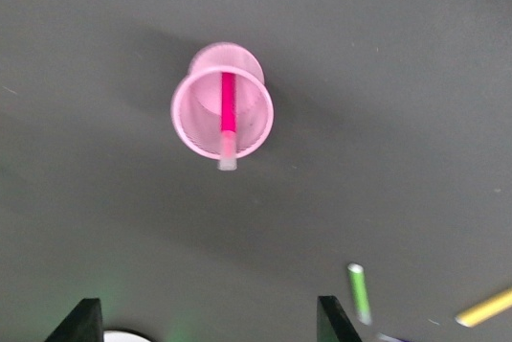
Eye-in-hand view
How far does the TCP still need to travel forward to reach the level of the pink cup, in mm? Roughly is fine. 242 millimetres
From the wrist camera view, how far is the pink marker located at (x=226, y=136) from the fingertips, in mm? Roughly is fine. 203 millimetres
What lateral offset separates the pink cup from the gripper's fingertips, in mm? Roughly is fine. Left: 30 millimetres
